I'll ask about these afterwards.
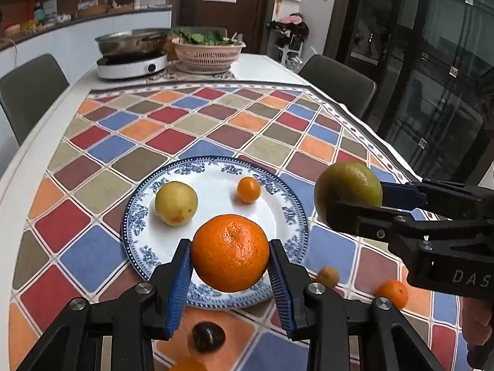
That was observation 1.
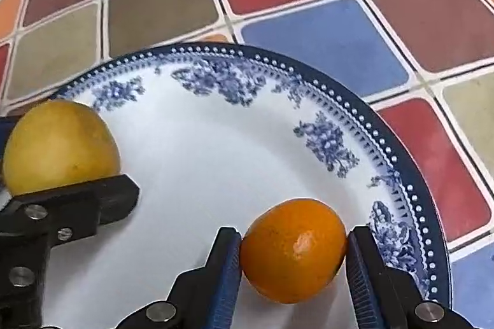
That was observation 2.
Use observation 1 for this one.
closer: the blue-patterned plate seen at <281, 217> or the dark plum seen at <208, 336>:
the dark plum
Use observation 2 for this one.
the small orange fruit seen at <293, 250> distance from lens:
10 cm
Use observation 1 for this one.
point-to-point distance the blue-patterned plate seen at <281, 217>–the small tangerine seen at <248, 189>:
5 cm
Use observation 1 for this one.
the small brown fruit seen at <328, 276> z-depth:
21 cm
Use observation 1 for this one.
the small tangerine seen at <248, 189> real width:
3 cm
